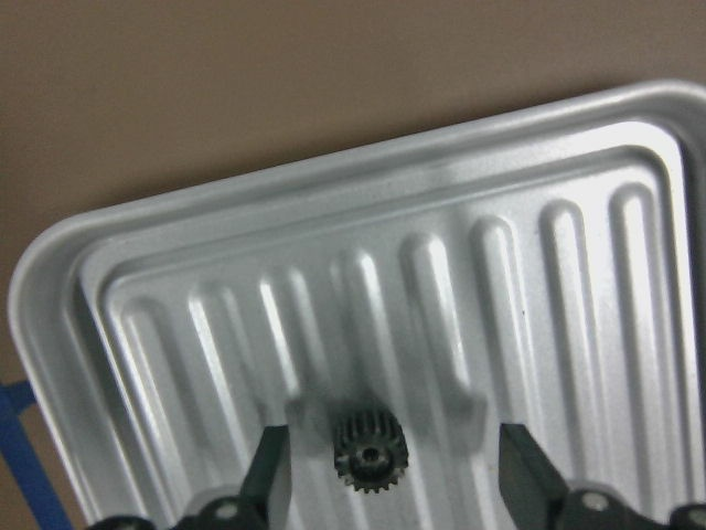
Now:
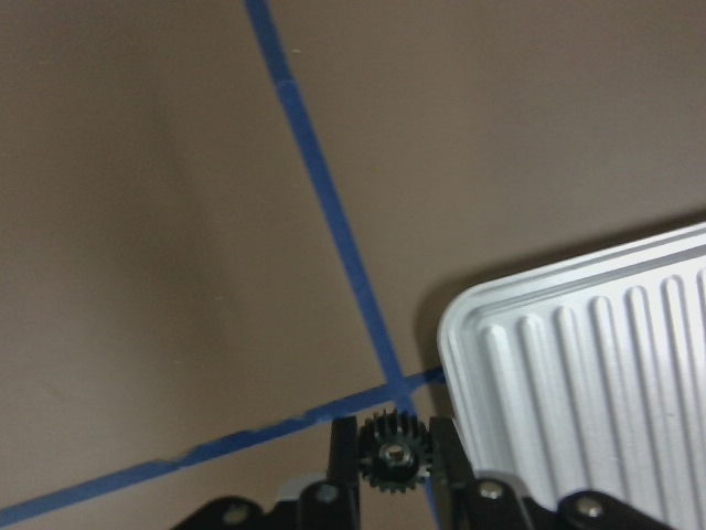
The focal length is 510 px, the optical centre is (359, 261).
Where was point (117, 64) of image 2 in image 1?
out of view
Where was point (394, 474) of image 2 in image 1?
moved
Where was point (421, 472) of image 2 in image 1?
on the gripper
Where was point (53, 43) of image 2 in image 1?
out of view
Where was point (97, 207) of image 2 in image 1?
out of view
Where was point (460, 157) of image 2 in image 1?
out of view
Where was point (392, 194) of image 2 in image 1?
out of view
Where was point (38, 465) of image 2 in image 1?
out of view
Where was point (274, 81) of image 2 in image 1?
out of view
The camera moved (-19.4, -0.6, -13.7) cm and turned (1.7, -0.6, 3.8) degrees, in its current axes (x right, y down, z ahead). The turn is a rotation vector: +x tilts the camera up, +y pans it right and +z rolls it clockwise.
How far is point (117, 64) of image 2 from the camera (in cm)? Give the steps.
Same point in image 1: out of view, so can't triangulate
Estimated depth ~ 24.8 cm
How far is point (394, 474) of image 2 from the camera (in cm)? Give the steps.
Same point in image 1: it moved, so can't triangulate
Estimated depth ~ 14.8 cm
